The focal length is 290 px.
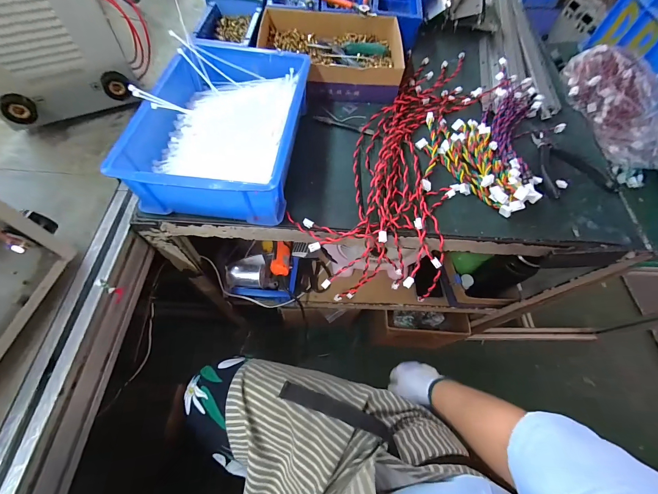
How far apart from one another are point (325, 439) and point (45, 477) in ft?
1.003

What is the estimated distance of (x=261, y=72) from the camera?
490mm

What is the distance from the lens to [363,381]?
1104 millimetres

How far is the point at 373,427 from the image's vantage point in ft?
1.295

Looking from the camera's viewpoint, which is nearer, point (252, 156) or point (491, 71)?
point (252, 156)

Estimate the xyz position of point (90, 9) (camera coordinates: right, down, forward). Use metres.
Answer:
(-0.334, -0.333, 0.404)

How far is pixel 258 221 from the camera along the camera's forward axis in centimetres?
39.3

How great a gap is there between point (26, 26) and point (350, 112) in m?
0.478

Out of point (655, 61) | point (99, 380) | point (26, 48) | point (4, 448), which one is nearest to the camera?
point (4, 448)

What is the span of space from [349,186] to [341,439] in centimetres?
36.4

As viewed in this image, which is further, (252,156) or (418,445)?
(252,156)

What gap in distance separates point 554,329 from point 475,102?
103.8 centimetres

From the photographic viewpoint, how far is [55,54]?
426mm

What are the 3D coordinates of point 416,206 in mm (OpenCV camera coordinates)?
(132, -62, 434)

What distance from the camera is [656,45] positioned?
0.633m

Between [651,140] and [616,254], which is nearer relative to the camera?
[616,254]

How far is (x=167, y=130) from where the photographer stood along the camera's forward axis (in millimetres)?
427

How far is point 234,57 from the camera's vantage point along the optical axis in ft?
1.560

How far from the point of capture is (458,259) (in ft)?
2.509

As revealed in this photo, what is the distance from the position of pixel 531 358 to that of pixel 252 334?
1.073m

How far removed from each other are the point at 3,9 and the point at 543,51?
972 millimetres

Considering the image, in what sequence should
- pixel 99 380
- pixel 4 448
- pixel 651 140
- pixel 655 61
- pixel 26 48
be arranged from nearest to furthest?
pixel 4 448 < pixel 99 380 < pixel 26 48 < pixel 651 140 < pixel 655 61

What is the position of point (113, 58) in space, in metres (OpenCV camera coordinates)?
(-0.343, -0.300, 0.459)
